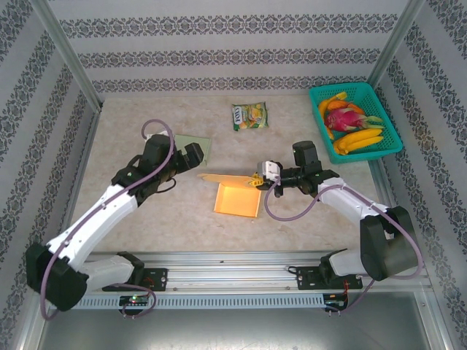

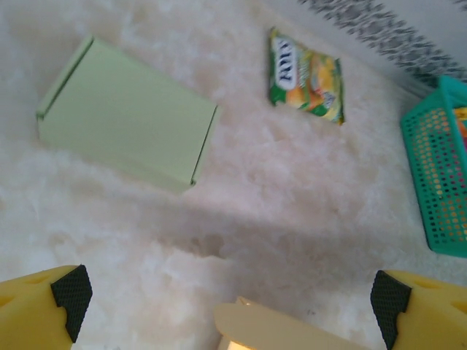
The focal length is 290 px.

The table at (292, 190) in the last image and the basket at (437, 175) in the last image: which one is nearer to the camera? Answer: The table.
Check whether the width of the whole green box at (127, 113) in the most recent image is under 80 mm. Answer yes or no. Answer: No.
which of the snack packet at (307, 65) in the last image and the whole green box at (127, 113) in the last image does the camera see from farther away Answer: The snack packet.
